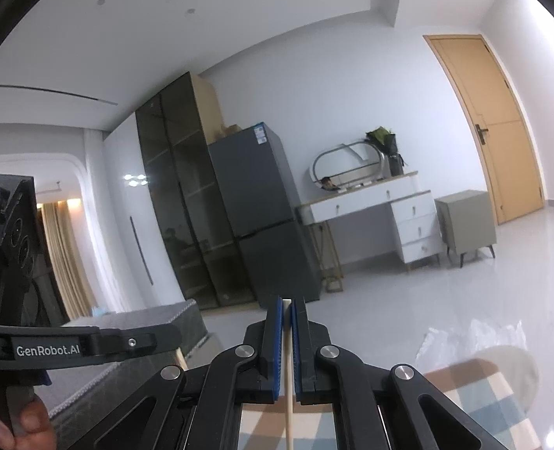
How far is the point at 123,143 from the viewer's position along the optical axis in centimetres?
223.7

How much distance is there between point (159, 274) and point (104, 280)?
818 mm

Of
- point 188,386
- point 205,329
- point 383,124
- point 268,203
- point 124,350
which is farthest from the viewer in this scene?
point 383,124

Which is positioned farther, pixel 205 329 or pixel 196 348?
pixel 205 329

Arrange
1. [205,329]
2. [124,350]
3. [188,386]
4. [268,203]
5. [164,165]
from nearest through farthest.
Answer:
[188,386]
[124,350]
[205,329]
[268,203]
[164,165]

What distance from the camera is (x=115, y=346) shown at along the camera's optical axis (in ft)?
0.288

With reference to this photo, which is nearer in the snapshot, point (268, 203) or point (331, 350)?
point (331, 350)

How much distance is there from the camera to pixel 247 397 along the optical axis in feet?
0.205

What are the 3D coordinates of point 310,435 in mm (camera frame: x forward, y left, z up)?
(290, -53, -356)

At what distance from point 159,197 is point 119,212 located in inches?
27.72

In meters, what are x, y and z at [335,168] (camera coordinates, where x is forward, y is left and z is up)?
(2.066, -0.512, 0.508)

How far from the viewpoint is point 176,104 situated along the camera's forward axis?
198.5cm

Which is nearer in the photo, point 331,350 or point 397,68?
point 331,350

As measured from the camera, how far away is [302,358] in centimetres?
7.3

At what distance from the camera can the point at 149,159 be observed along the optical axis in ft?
6.996

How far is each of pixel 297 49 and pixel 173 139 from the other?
1.549 metres

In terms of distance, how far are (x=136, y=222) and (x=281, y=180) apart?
1.662 meters

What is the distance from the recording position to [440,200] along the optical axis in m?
1.474

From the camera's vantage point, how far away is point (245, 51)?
2152mm

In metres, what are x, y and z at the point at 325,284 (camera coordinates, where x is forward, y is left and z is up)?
(2.020, -0.422, -0.520)

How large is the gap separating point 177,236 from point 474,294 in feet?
7.732

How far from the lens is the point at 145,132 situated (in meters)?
2.118

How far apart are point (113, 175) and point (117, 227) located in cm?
60.9
